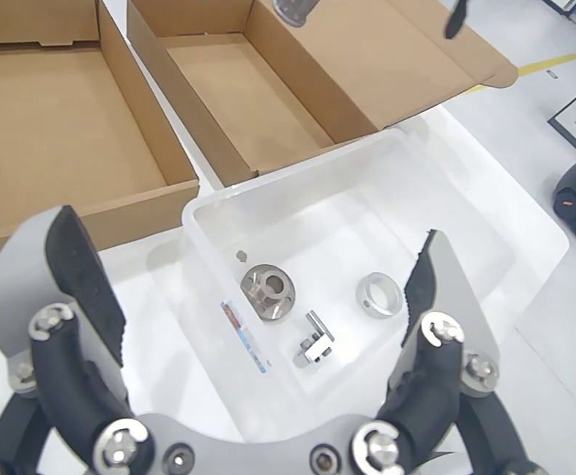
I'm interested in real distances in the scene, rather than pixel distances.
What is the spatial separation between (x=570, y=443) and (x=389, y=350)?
1101 millimetres

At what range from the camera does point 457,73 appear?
1.759ft

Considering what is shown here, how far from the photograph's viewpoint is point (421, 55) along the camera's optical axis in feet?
1.780

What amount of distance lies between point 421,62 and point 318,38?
0.528 feet

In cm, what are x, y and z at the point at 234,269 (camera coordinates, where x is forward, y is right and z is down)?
(35.5, -5.4, 3.2)

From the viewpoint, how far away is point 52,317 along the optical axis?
0.258 ft

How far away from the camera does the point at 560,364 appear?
120.6 cm

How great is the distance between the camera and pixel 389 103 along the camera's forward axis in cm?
48.6

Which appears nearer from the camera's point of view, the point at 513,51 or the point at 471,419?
the point at 471,419

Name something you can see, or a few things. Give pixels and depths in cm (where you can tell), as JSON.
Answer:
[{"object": "metal ring", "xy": [380, 293]}, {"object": "small bracket", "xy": [313, 341], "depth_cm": 35.0}, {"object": "clear plastic tray", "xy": [213, 201]}, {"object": "flanged hub", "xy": [268, 290], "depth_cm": 35.6}]

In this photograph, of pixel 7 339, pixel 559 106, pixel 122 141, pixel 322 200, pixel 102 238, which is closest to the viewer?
pixel 7 339

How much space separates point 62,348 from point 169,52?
512mm

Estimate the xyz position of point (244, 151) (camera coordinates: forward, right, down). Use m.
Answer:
(0.442, -0.055, -0.111)

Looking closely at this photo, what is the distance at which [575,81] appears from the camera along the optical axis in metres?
2.624

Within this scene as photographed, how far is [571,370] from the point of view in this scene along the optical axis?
3.972 feet

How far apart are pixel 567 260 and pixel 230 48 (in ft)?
5.241

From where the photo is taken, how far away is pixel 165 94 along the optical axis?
40.6 cm

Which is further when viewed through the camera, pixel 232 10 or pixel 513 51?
pixel 513 51
